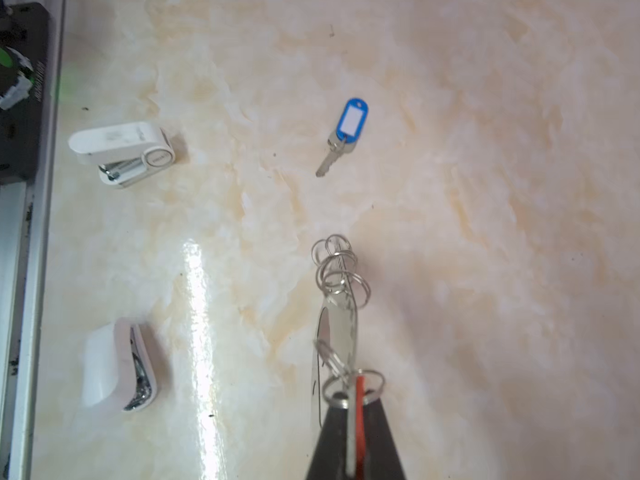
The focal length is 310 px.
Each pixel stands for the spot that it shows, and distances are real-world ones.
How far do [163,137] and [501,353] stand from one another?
0.329m

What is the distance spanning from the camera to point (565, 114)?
0.918 ft

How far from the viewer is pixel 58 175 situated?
1.014 feet

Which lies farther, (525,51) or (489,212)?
(525,51)

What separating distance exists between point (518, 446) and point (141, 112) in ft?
1.387

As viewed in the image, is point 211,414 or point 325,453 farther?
point 211,414

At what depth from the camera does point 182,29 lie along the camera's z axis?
0.349 meters

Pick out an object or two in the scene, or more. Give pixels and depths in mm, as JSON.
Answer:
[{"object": "red-tagged key", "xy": [359, 415], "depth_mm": 81}]

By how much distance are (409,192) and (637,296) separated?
204mm

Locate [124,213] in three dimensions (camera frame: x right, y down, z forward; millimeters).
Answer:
(-169, -22, 291)

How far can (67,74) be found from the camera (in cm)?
34.3

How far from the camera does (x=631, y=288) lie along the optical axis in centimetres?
23.0

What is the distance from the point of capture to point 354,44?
32.5 cm

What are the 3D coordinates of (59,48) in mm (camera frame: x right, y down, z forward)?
(-272, -190, 354)

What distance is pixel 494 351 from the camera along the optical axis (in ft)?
0.751

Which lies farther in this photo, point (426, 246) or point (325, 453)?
point (426, 246)

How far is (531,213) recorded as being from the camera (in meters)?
0.255

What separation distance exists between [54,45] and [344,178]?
1.119 ft
